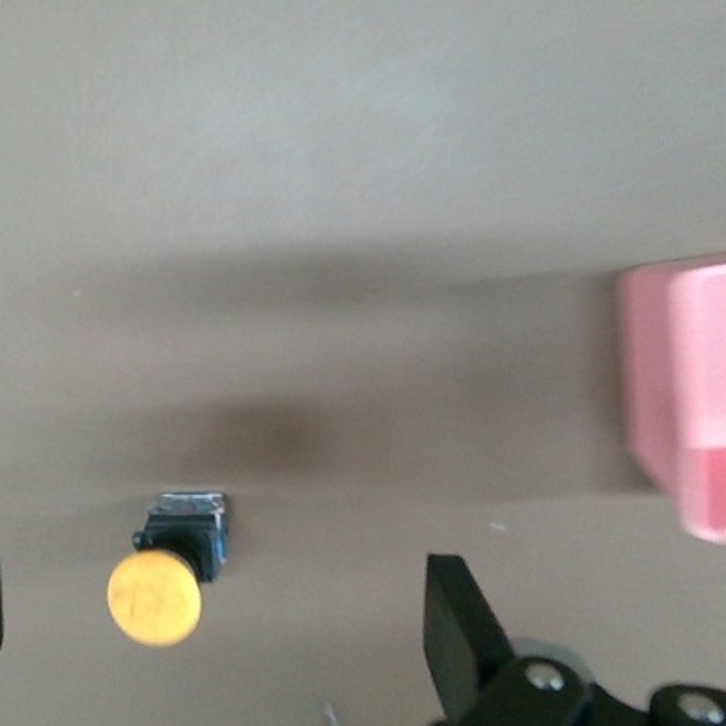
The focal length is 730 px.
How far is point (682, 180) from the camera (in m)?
0.328
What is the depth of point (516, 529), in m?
0.357
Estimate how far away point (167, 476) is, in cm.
36.3
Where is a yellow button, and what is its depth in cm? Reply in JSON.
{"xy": [153, 596], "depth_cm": 28.3}
